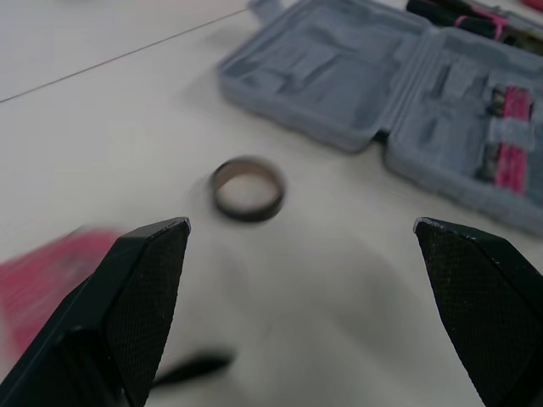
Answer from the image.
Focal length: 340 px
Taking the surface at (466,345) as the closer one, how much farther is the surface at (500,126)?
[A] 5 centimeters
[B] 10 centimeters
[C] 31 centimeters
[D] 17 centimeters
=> D
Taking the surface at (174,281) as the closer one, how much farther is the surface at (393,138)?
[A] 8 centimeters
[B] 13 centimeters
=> B
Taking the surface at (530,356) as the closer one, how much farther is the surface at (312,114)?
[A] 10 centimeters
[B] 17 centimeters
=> B
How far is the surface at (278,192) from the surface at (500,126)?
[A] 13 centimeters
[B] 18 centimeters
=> B
